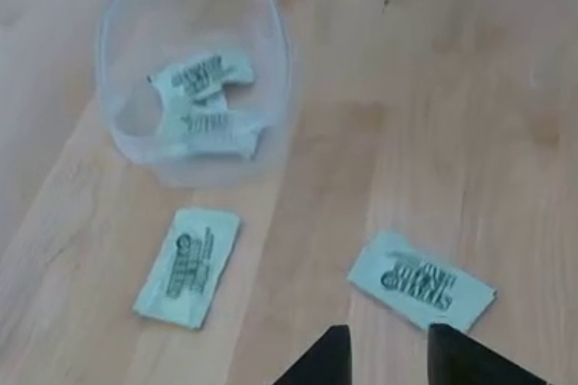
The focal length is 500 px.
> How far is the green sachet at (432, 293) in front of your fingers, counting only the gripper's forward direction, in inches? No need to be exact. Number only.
4
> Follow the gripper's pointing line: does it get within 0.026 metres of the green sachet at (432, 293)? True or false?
false
